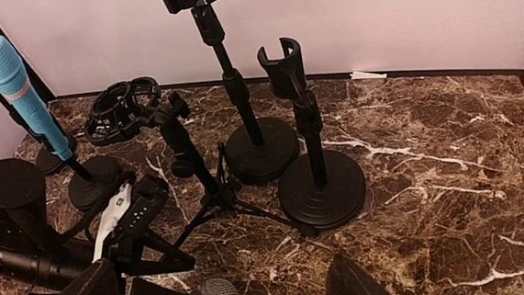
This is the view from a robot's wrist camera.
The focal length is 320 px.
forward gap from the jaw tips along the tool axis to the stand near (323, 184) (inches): 9.0
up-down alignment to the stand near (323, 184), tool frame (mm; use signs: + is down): 139
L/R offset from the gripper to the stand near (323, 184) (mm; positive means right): 121
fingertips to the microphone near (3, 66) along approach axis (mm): 205
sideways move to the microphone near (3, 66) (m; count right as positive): -0.230
